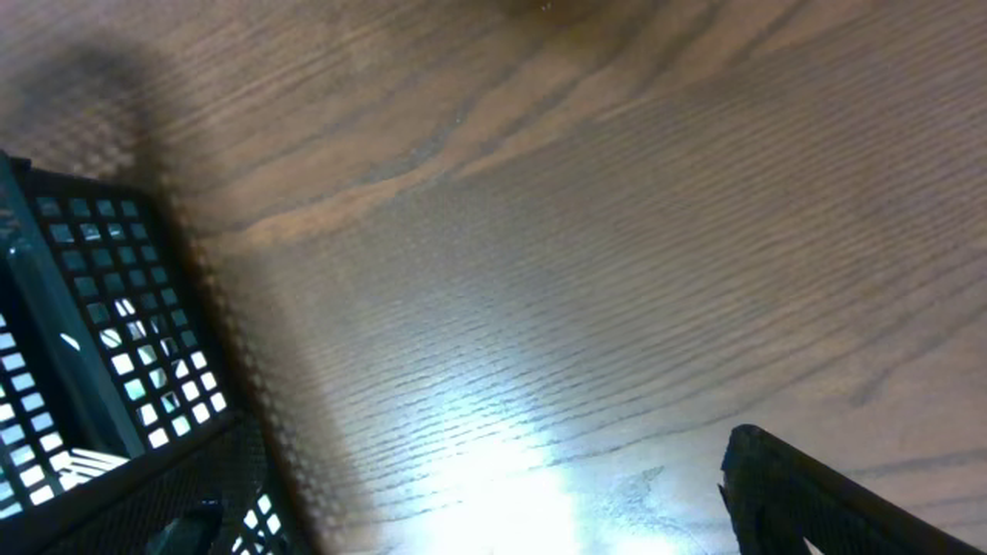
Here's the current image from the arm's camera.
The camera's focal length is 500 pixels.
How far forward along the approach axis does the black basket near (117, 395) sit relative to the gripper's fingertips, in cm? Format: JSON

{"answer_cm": 9.1}

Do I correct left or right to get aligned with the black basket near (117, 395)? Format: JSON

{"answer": "left"}

